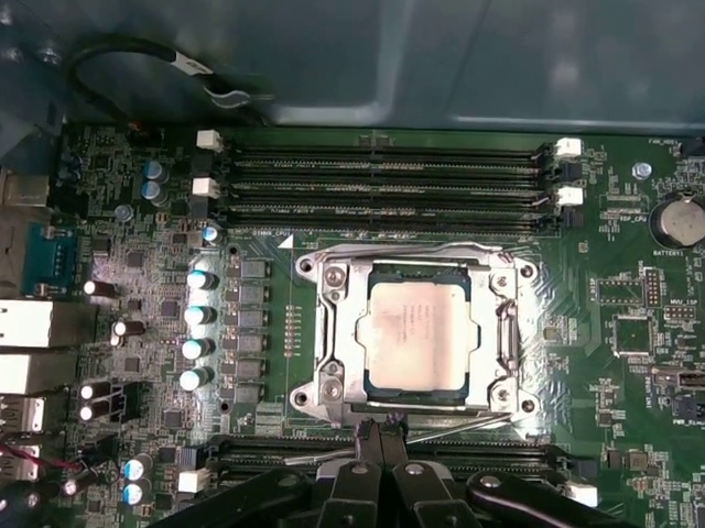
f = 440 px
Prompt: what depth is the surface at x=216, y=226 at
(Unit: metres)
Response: Estimated at 0.189 m.

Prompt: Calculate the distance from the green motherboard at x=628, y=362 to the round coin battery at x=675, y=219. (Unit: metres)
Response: They're about 0.065 m apart.

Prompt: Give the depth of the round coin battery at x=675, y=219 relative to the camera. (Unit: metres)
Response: Looks like 0.185 m.

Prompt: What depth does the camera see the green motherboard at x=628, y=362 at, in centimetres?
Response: About 18.4 cm.

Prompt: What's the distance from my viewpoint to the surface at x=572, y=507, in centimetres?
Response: About 9.3 cm.

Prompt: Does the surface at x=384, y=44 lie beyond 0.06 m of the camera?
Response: yes

